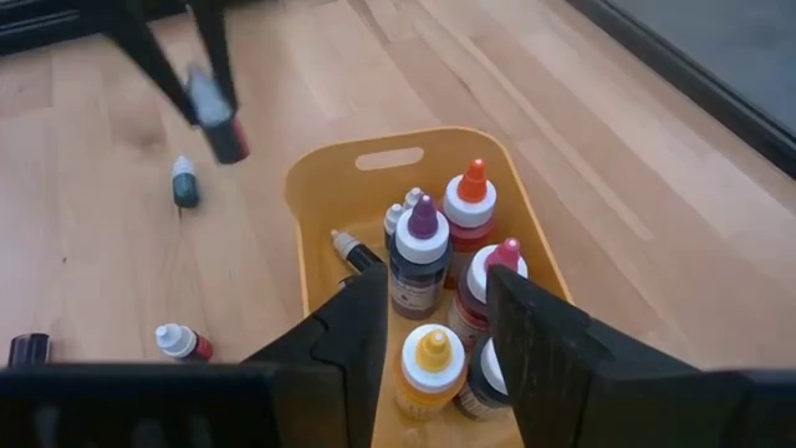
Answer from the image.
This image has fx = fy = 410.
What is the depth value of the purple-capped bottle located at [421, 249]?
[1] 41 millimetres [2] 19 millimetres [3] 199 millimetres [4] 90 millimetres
3

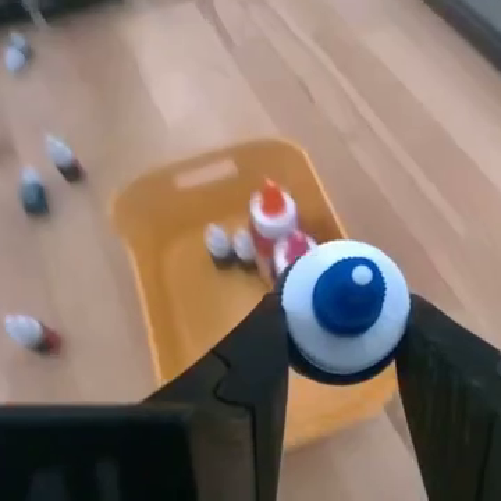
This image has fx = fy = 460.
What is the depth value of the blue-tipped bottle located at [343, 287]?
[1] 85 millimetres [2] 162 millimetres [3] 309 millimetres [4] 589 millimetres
1

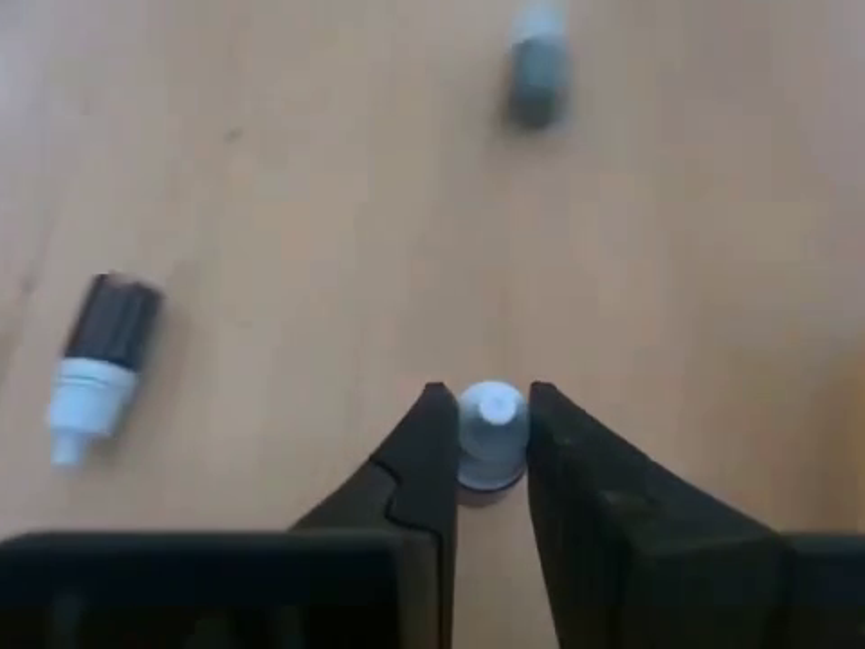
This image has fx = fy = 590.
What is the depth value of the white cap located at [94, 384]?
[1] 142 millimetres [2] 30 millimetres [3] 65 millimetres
1

